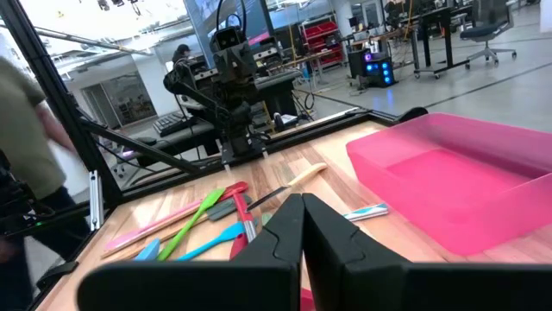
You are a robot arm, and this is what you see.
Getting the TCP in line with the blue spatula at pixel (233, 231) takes 8 cm left and 22 cm down.
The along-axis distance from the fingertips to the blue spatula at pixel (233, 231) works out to 28 cm.
